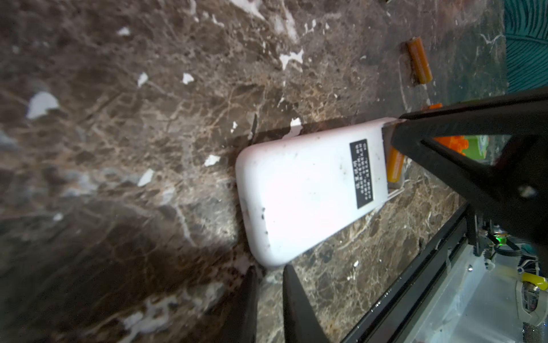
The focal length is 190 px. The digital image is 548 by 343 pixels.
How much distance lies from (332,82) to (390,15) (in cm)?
10.3

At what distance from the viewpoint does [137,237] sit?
73 mm

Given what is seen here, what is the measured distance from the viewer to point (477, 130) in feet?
0.330

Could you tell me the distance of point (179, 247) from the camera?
0.263 ft

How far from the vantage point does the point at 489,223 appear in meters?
0.278

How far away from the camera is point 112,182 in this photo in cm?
6.9

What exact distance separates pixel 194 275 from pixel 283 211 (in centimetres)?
4.6

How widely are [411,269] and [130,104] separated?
0.254 m

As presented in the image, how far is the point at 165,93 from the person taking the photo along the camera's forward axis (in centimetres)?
7.7

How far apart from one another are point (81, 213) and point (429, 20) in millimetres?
325

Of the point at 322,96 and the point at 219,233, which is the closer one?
the point at 219,233

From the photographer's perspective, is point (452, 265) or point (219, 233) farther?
point (452, 265)

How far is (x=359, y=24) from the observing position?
0.472ft

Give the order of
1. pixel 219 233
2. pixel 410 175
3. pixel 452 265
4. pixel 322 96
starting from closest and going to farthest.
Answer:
pixel 219 233 < pixel 322 96 < pixel 410 175 < pixel 452 265

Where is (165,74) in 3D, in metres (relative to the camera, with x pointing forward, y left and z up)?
(0.077, 0.041, 0.034)

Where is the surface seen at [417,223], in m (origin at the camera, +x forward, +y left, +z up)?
(0.198, -0.155, -0.055)

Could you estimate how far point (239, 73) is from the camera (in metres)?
0.094

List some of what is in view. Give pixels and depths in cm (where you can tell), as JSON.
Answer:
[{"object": "batteries", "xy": [396, 165], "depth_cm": 13.3}, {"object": "orange studded brick", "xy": [451, 142]}]
